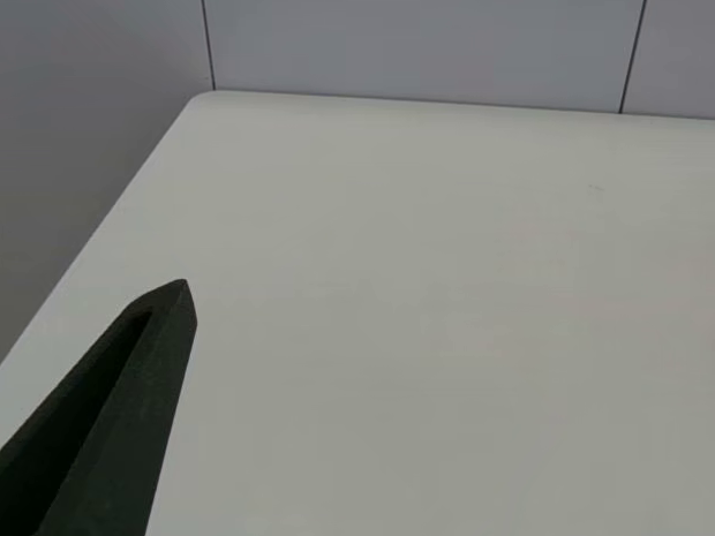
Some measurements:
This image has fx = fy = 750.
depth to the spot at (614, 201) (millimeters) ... 561
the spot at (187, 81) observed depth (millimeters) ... 709
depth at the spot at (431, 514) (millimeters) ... 335
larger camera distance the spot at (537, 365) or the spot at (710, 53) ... spot at (710, 53)
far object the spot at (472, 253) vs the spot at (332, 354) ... spot at (472, 253)
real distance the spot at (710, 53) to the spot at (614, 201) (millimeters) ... 197
